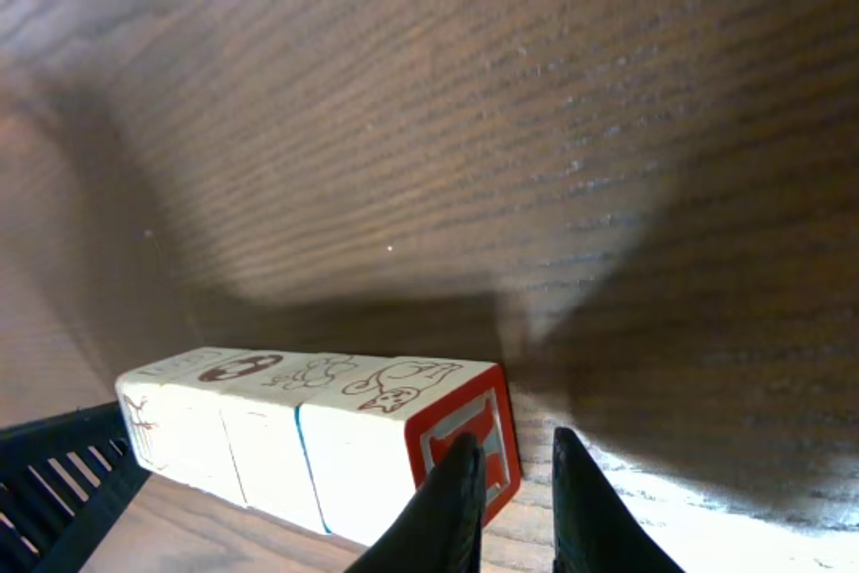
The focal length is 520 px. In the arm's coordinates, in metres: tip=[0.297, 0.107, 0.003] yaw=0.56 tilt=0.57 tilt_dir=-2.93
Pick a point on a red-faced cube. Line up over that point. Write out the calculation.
Red-faced cube: at (384, 424)
Going straight down, the gripper lands at: (544, 434)
Error right in the image ≈ -0.016 m
Error up in the image ≈ 0.011 m
Image right, in the arm's axes = (cos(yaw), sin(yaw)) = (cos(0.56), sin(0.56)) = (0.847, 0.531)
Image up, in the arm's axes = (-sin(yaw), cos(yaw)) = (-0.531, 0.847)
Move = error right × image right + error up × image up = -0.016 × (0.847, 0.531) + 0.011 × (-0.531, 0.847) = (-0.019, 0.001) m
Goal = tip + move = (0.297, 0.107) + (-0.019, 0.001) = (0.278, 0.108) m
Length of the move = √((-0.019)² + 0.001²) = 0.019 m
Already lined up (within 0.02 m)? 0.019 < 0.02, so yes
